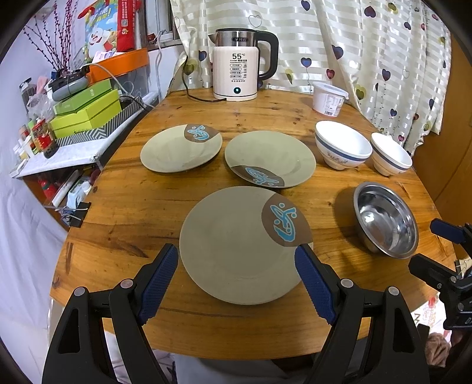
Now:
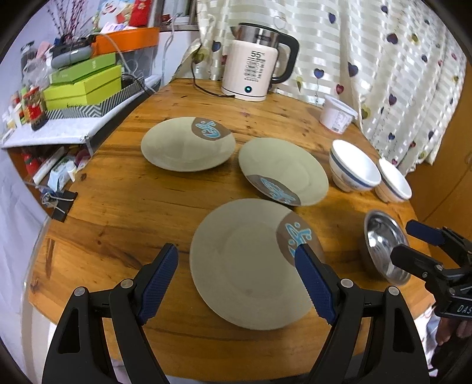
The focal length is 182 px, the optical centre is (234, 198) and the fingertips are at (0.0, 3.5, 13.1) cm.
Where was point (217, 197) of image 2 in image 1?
[206, 189]
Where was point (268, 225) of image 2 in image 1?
[253, 208]
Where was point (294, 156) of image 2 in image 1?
[280, 143]
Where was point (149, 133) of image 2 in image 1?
[146, 144]
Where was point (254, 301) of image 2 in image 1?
[242, 280]
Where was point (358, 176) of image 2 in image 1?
[347, 152]
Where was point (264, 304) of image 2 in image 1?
[249, 281]
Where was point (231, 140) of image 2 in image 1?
[219, 139]
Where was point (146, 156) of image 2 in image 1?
[145, 164]
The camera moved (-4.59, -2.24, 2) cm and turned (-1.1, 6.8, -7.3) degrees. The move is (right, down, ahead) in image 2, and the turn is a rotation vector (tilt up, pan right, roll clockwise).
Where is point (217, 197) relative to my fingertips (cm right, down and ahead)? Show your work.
In image 1: (206, 189)
Lens distortion: small
With the camera's turn undone = (206, 189) rotated by (1.1, -6.8, 7.3) degrees = (185, 180)
Parallax in x = 185 − 217 = -32 px
Pixels from centre = 185 − 234 = -49 px
Depth = (focal length × move right − pixels from centre × move ahead) ÷ parallax = (182 × (-4.59) − (-49) × 2) ÷ (-32) = (-835.38 − (-98)) ÷ (-32) = -737.38 ÷ (-32) = 23.0 cm
Right of the camera = (x − centre x) × depth ÷ focal length = (217 − 234) × 23.0 ÷ 182 = -2.1 cm
Down from the camera = (y − centre y) × depth ÷ focal length = (197 − 198) × 23.0 ÷ 182 = -0.1 cm
Offset = (right, down, depth) − fingertips = (-2.1, -0.1, 23.0) − (0.0, 3.5, 13.1) = (-2.1, -3.6, 9.9) cm
Between the fingers? no
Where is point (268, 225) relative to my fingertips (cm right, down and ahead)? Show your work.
In image 1: (253, 208)
Lens distortion: small
With the camera's turn undone = (253, 208) rotated by (1.1, -6.8, 7.3) degrees = (230, 205)
Parallax in x = 230 − 268 = -38 px
Pixels from centre = 230 − 234 = -4 px
Depth = (focal length × move right − pixels from centre × move ahead) ÷ parallax = (182 × (-4.59) − (-4) × 2) ÷ (-38) = (-835.38 − (-8)) ÷ (-38) = -827.38 ÷ (-38) = 21.8 cm
Right of the camera = (x − centre x) × depth ÷ focal length = (268 − 234) × 21.8 ÷ 182 = 4.1 cm
Down from the camera = (y − centre y) × depth ÷ focal length = (225 − 198) × 21.8 ÷ 182 = 3.2 cm
Offset = (right, down, depth) − fingertips = (4.1, 3.2, 21.8) − (0.0, 3.5, 13.1) = (4.1, -0.3, 8.7) cm
Between the fingers? no
